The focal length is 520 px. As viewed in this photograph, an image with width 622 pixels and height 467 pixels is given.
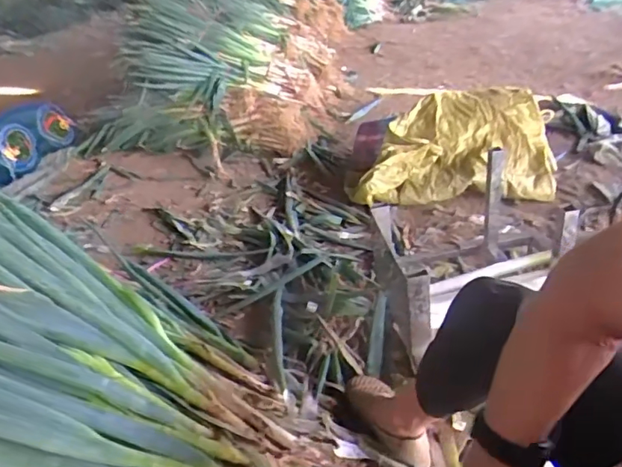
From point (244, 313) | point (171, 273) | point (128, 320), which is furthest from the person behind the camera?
point (171, 273)

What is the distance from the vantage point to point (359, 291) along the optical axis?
1.390 metres

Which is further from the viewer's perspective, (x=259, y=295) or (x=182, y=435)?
(x=259, y=295)

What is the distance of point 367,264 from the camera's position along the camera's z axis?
63.08 inches

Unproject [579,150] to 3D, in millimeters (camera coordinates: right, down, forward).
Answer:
(970, -299, 1879)

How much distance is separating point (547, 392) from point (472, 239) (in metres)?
1.190

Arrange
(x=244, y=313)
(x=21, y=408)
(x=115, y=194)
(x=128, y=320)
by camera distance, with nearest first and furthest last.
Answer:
(x=21, y=408) < (x=128, y=320) < (x=244, y=313) < (x=115, y=194)

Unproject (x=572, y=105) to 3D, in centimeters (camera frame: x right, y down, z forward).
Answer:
(105.1, -51.3, 208.9)

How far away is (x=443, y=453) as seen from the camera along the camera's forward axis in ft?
3.237

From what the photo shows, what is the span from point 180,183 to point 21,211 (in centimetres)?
149.4

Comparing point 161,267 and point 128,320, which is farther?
point 161,267

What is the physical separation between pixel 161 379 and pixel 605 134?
1759mm

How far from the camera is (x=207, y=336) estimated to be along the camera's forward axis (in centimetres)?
134.6

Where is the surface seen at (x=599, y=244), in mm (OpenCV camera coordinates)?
(222, 8, 400)

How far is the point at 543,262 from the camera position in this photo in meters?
1.076

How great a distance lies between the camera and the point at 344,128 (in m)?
2.647

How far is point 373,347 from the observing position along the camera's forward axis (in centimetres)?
122.6

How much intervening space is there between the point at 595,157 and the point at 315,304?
1.144 meters

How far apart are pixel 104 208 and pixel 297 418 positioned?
5.487 feet

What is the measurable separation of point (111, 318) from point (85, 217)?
1.504 meters

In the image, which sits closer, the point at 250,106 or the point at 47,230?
the point at 47,230

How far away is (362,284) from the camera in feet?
4.714

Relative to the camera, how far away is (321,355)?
1.275m
